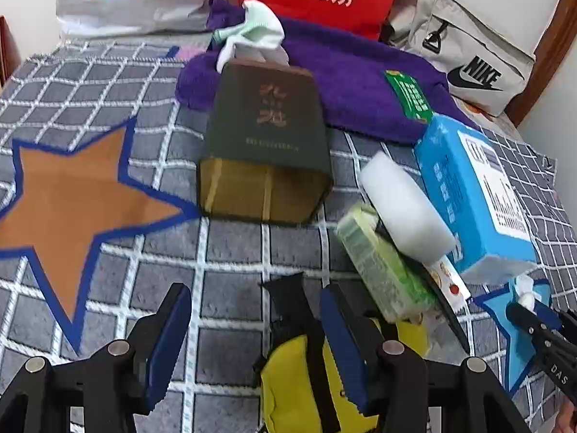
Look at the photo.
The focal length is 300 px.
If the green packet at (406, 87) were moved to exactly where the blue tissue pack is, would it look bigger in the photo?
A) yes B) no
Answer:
A)
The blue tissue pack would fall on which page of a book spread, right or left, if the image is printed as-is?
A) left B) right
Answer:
B)
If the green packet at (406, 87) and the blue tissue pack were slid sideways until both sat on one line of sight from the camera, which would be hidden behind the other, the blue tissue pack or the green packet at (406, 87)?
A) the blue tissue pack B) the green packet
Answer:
B)
